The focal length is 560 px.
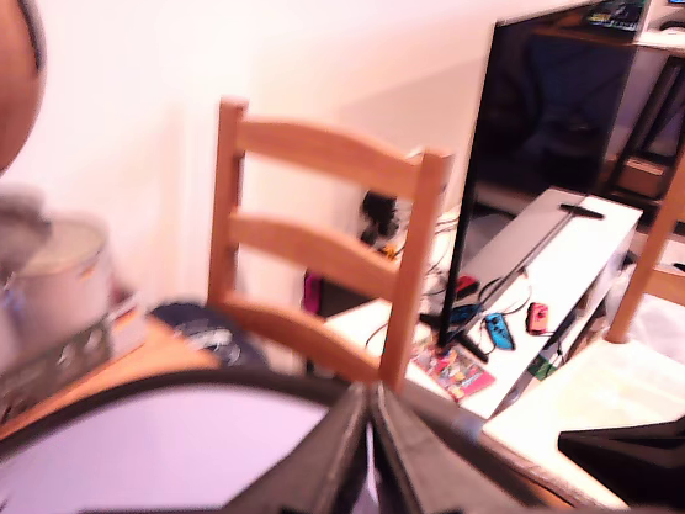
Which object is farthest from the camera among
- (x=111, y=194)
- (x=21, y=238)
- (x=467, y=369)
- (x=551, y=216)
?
(x=551, y=216)

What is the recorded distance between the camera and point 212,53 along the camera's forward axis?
0.77 metres

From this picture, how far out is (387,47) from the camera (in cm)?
109.4

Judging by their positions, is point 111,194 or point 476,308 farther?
point 476,308

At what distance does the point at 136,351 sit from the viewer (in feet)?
1.86

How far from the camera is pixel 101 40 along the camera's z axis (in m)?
0.64

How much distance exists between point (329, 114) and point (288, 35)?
18.4 centimetres

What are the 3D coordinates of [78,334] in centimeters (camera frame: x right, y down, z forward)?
(-23.7, 7.0, 50.4)

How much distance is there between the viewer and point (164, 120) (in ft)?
2.44

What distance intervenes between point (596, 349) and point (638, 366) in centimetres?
6.9

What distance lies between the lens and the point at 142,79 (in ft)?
2.29

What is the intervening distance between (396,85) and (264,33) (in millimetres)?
409

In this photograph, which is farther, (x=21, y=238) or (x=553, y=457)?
(x=553, y=457)

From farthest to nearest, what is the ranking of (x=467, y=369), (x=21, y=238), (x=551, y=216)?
(x=551, y=216)
(x=467, y=369)
(x=21, y=238)

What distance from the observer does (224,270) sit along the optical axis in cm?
83.0

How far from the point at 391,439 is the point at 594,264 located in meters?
1.48

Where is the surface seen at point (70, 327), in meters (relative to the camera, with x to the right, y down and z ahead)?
(-0.240, 0.062, 0.496)

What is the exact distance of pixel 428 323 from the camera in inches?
44.77

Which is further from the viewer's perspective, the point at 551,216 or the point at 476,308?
the point at 551,216

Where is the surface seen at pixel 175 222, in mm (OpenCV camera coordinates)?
(-245, -51, 824)

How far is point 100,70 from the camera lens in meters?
0.65

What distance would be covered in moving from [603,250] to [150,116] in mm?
1243
